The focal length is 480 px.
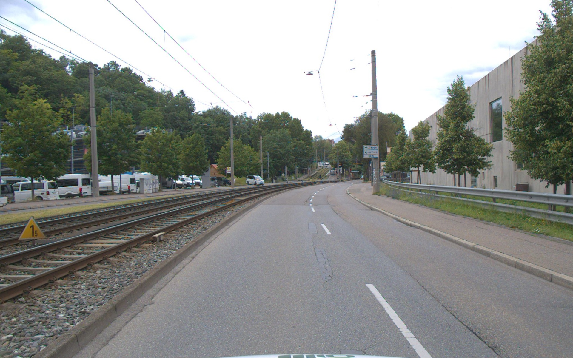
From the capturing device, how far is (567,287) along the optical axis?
705 centimetres

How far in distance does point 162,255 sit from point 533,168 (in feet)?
39.5

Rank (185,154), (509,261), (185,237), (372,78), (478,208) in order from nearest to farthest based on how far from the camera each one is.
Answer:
(509,261) < (185,237) < (478,208) < (372,78) < (185,154)

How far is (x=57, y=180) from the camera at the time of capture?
36893 millimetres

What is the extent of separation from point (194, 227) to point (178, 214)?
5.69m

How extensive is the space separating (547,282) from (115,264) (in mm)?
7008

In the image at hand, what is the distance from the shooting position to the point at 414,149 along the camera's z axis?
36.5m

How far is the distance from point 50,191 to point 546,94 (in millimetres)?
39752

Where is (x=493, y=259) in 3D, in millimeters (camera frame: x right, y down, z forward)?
(3999, 1570, 9510)

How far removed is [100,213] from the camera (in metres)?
20.1

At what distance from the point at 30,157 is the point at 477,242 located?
3394 cm

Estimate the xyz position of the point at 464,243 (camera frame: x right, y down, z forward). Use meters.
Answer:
(4.07, 1.50, 11.30)

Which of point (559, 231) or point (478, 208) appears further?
point (478, 208)

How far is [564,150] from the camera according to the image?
45.7 feet

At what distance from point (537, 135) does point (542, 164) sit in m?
1.12

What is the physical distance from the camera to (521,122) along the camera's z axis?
15.3 meters

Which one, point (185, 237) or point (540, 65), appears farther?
point (540, 65)

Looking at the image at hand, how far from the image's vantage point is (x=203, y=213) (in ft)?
70.1

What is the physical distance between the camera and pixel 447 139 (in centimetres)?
2517

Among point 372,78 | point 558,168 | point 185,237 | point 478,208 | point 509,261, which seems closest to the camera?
point 509,261

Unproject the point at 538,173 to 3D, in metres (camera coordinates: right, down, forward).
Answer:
(7.61, -0.06, 14.84)

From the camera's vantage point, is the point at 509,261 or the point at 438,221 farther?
the point at 438,221

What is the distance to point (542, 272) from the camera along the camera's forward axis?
25.9ft
